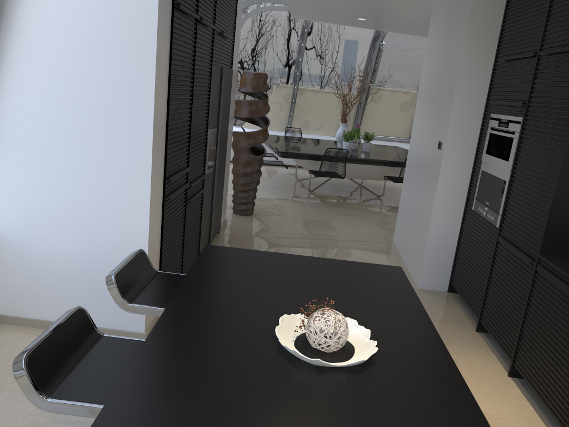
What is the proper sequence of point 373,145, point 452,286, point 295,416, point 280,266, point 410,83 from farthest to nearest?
1. point 410,83
2. point 373,145
3. point 452,286
4. point 280,266
5. point 295,416

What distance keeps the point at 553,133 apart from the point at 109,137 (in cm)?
269

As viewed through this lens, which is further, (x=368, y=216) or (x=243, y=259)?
(x=368, y=216)

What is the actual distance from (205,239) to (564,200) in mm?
3082

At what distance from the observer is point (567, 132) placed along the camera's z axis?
2.88 m

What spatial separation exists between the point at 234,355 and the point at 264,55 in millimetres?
9524

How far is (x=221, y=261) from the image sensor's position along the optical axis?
2.31 m

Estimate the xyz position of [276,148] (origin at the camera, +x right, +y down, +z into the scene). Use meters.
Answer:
(-0.12, -1.02, 7.69)

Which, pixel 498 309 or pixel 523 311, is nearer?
pixel 523 311

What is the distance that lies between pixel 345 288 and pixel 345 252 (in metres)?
3.30

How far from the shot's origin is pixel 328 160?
7.62 meters

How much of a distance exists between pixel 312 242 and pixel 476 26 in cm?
277

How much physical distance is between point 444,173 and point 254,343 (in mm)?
3218

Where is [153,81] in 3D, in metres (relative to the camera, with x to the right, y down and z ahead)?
(-0.74, -0.75, 2.79)

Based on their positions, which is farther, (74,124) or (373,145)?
(373,145)

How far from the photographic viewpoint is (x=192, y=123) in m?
3.77

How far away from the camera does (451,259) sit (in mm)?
4537

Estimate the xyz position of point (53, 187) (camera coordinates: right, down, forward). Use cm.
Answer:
(-139, -16, 297)

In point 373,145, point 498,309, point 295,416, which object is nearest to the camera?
point 295,416

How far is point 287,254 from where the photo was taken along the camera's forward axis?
2.51 m

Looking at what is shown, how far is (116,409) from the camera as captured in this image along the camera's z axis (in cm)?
122

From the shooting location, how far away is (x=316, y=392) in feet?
4.54

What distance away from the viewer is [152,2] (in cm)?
269
